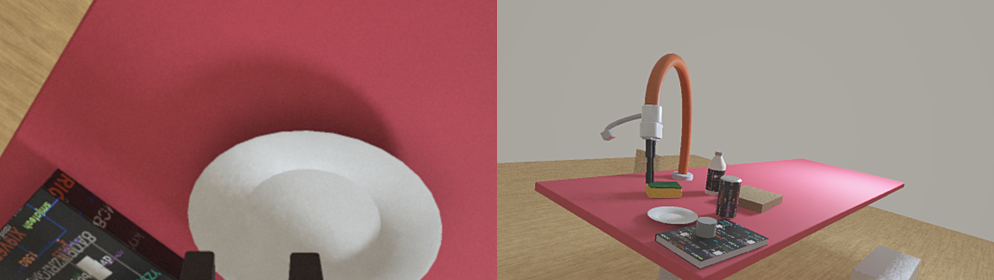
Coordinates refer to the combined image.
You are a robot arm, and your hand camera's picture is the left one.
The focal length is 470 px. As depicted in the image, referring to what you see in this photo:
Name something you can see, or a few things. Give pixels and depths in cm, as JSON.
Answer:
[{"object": "plate", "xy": [315, 211], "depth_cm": 26.7}, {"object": "book", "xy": [79, 266], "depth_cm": 31.3}]

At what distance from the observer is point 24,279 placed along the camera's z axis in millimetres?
333

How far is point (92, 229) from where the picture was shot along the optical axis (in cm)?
28.9

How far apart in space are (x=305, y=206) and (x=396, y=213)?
0.050 metres

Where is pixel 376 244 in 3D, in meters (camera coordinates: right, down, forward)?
(0.075, 0.060, 0.271)

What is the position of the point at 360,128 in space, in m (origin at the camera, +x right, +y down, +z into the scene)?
(0.056, -0.006, 0.235)

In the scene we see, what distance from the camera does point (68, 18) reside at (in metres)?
1.250

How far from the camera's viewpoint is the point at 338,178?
25.0cm

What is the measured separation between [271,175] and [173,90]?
0.069 metres

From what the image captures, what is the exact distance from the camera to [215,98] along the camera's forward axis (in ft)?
0.789

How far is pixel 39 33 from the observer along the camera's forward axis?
4.236 feet

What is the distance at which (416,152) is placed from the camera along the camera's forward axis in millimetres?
237

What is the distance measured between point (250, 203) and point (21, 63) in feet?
4.220

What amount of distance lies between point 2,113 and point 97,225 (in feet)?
4.504

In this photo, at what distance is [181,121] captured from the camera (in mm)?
253
